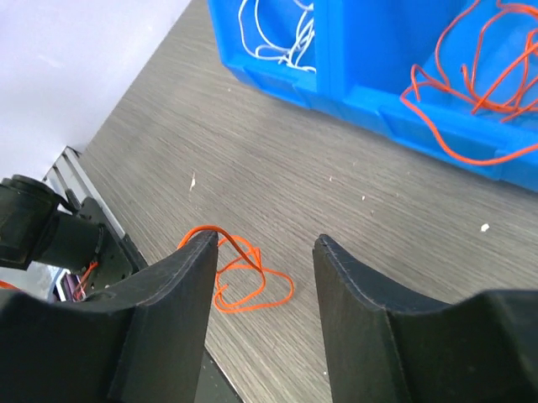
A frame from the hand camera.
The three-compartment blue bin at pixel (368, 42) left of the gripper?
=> No
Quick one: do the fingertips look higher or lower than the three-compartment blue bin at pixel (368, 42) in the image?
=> Lower
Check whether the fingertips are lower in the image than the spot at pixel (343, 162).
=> Yes
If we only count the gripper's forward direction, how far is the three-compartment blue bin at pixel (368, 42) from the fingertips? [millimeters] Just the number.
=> 131
